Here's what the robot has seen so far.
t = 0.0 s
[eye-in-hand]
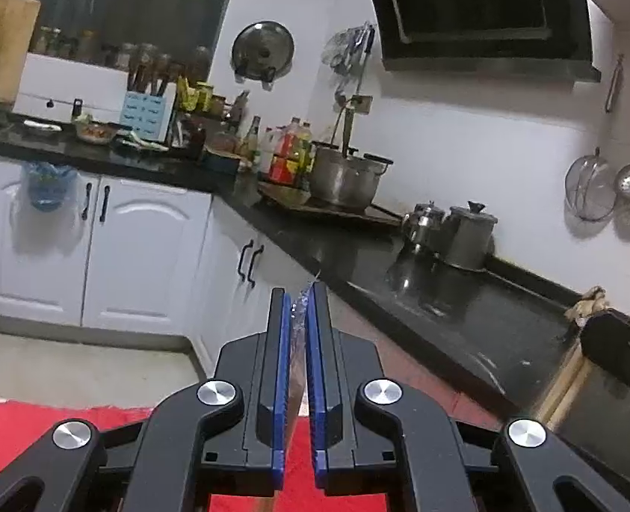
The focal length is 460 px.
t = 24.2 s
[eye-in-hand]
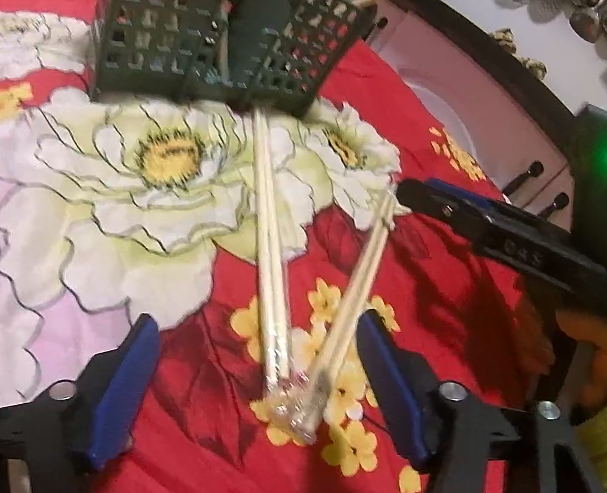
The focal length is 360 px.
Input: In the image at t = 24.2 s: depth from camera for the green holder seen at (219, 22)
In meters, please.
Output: about 0.17 metres
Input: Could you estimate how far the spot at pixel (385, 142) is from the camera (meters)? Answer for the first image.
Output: about 1.71 metres
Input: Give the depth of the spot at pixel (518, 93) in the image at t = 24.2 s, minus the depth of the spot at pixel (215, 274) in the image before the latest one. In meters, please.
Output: -1.11 metres
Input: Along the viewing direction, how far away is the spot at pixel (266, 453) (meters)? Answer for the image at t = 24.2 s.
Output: about 0.11 metres
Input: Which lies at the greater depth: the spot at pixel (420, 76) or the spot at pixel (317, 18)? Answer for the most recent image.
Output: the spot at pixel (420, 76)
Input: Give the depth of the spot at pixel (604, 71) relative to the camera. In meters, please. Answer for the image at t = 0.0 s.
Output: about 0.93 metres
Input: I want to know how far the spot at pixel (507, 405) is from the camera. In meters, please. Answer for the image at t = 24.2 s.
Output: about 0.21 metres
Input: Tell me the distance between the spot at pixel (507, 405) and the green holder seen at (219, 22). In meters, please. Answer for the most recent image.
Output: about 0.31 metres
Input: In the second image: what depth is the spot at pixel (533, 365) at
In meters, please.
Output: about 0.20 metres
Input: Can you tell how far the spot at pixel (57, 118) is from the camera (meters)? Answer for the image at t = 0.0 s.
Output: about 1.71 metres
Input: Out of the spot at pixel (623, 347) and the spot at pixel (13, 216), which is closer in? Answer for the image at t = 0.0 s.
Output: the spot at pixel (623, 347)
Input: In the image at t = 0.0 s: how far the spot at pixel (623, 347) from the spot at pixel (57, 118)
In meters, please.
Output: about 2.09 metres
